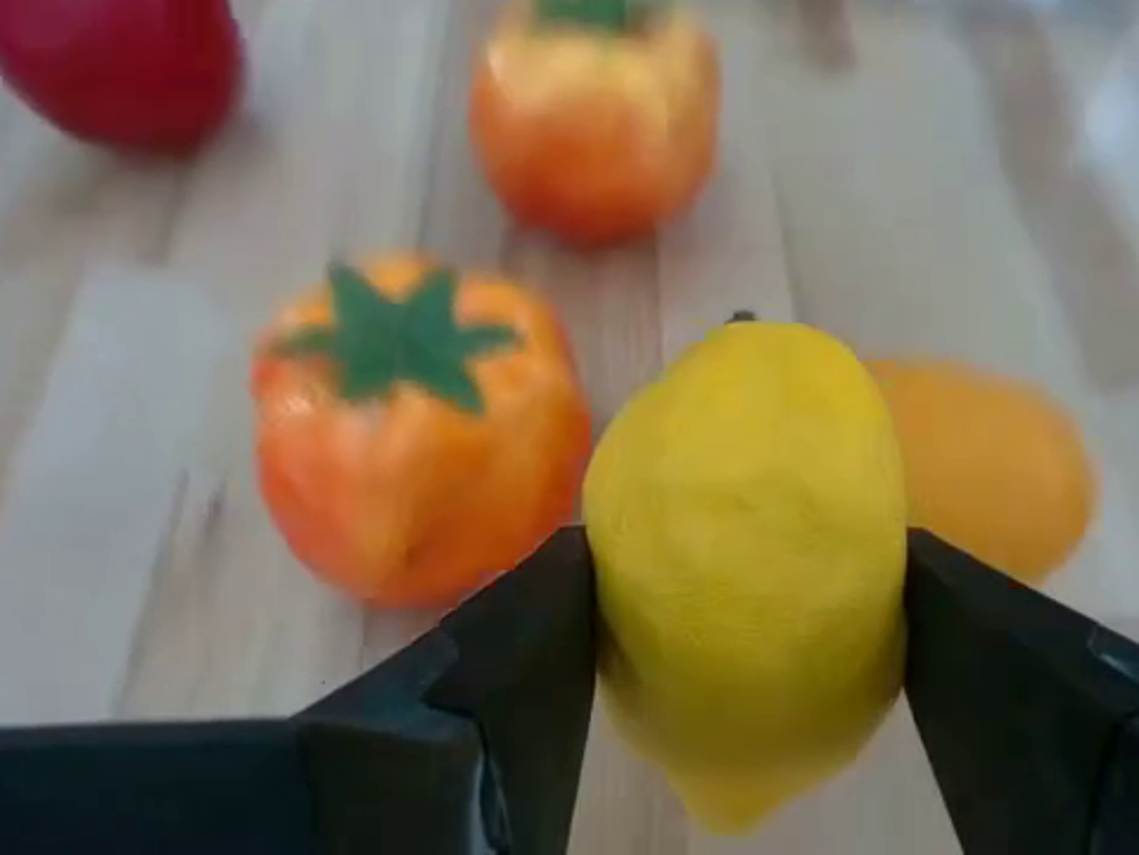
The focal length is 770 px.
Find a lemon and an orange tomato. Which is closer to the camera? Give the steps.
Lemon: at (743, 488), depth: about 9.3 cm
Orange tomato: at (421, 407), depth: about 15.3 cm
Comparison: 9.3 < 15.3
Closer to the camera: lemon
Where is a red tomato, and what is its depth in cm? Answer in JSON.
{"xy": [122, 67], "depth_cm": 22.3}
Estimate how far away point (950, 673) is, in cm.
8.4
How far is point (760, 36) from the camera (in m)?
0.33
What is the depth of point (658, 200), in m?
0.23
